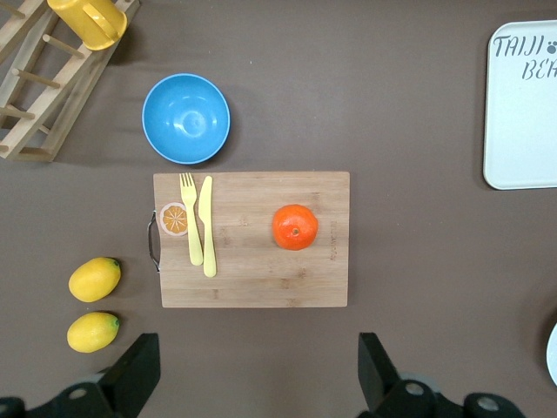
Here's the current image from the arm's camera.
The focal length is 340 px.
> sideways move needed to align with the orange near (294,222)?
3.0 centimeters to the right, approximately.
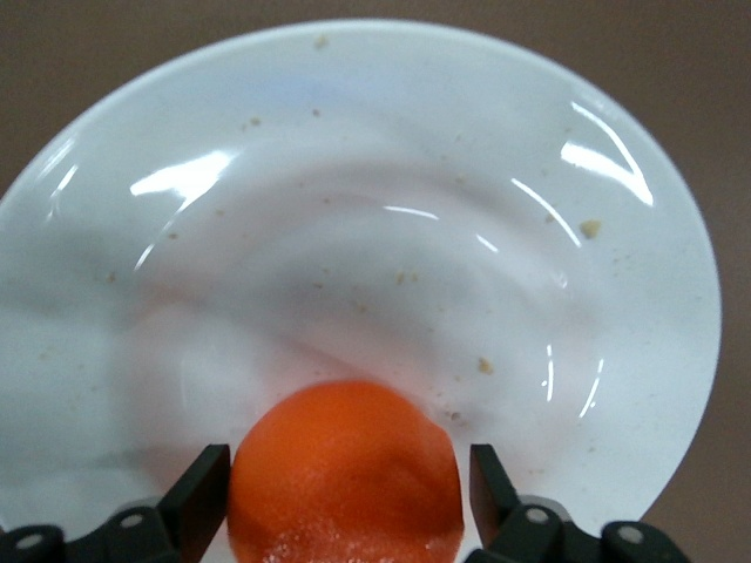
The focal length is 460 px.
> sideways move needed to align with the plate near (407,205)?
1.9 centimeters to the right, approximately.
